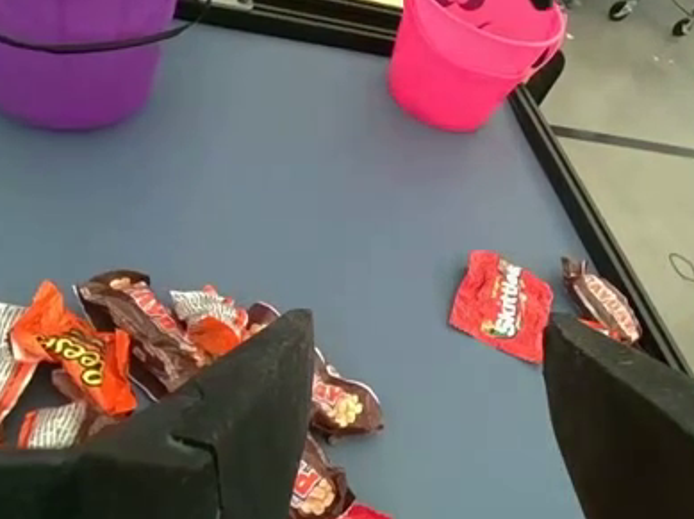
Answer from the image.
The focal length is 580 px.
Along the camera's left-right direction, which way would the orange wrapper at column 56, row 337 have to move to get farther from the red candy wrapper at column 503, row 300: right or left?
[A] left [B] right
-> [A] left
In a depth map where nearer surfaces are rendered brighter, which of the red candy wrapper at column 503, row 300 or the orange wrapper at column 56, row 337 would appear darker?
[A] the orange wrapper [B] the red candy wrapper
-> [B] the red candy wrapper
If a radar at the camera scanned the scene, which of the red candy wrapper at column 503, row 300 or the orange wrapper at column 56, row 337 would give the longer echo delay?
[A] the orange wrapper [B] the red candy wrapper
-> [B] the red candy wrapper
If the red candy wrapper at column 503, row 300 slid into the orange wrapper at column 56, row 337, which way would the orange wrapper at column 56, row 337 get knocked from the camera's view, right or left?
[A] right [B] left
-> [B] left
